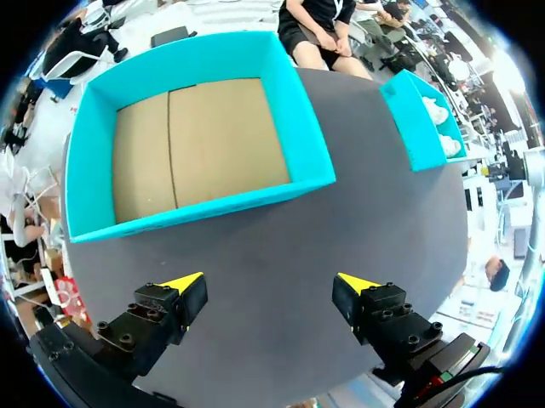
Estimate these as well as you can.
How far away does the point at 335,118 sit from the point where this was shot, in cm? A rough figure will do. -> About 37 centimeters
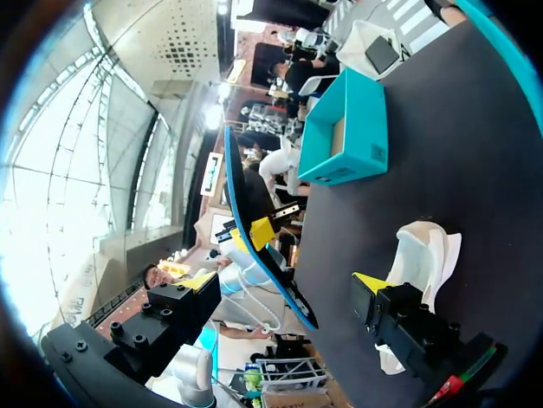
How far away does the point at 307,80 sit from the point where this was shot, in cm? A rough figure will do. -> About 155 centimeters
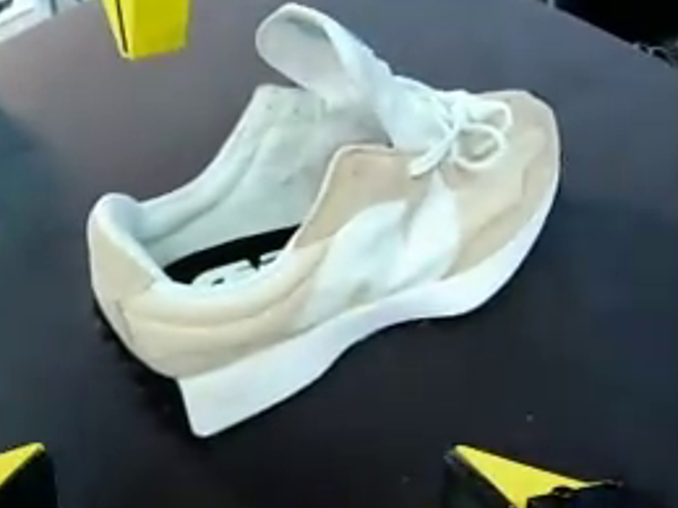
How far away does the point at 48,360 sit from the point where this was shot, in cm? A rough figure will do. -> About 31 centimeters
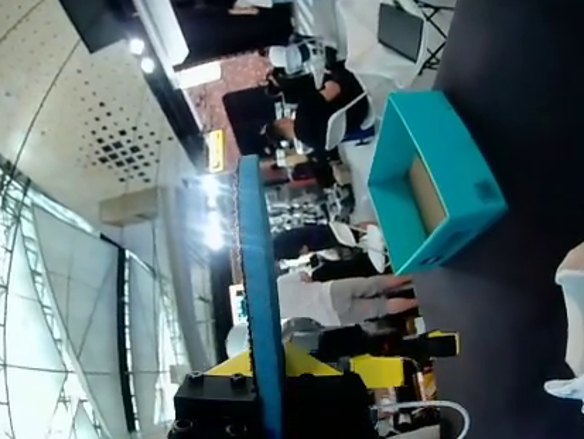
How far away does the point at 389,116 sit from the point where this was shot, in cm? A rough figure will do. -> About 62 centimeters
